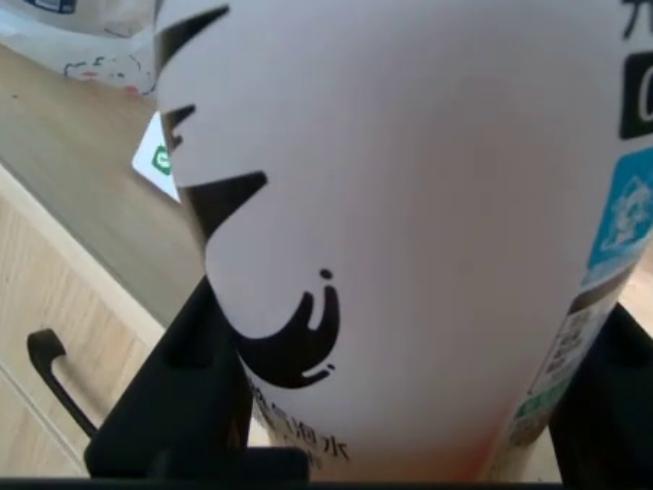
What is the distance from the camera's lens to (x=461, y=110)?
0.050 m

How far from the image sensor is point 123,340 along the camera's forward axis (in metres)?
0.306

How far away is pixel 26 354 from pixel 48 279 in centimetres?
7.5

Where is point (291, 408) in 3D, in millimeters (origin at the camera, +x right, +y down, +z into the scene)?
(-6, 27, 79)

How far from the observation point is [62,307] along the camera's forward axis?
1.089ft

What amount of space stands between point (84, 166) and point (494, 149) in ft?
1.158

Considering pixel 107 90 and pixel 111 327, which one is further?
pixel 107 90

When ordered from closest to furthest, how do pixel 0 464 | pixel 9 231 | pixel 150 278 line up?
1. pixel 150 278
2. pixel 9 231
3. pixel 0 464

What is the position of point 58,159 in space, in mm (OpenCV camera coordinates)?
(-185, -59, 337)

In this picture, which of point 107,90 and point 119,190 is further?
point 107,90

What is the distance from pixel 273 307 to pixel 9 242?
360mm

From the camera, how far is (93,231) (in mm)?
293

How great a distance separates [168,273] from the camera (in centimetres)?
29.4

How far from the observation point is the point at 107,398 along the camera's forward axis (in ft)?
1.057

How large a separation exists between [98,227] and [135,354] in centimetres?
8.2

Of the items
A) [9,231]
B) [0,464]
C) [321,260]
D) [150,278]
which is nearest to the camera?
[321,260]

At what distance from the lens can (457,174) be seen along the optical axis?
5.3 centimetres

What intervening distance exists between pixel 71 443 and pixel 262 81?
0.388 metres

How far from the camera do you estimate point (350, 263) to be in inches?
2.39

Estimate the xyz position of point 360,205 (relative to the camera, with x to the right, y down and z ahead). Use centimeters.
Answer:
(0.4, -0.5, 5.7)

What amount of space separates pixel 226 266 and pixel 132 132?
390 mm

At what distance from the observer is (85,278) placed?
28.0 cm

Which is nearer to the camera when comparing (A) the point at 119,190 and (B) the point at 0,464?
(A) the point at 119,190
